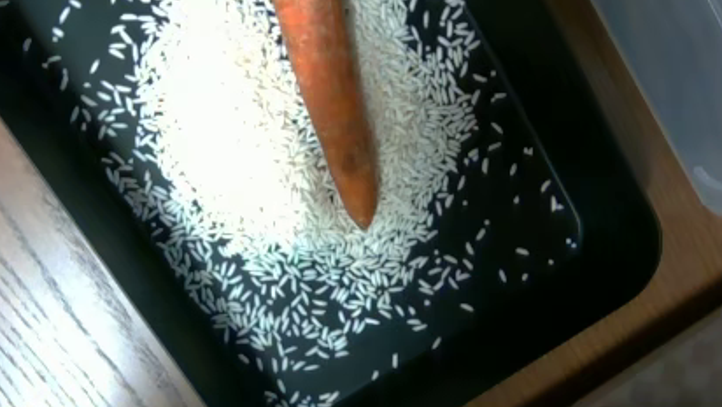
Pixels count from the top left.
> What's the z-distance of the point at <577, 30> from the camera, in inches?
~10.3 in
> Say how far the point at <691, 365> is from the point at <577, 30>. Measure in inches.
~6.6 in
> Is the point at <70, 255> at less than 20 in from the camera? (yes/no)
yes
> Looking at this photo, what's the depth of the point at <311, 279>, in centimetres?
~25.0 cm
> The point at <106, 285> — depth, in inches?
~9.4 in
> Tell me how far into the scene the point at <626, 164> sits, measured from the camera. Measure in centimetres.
~22.9 cm
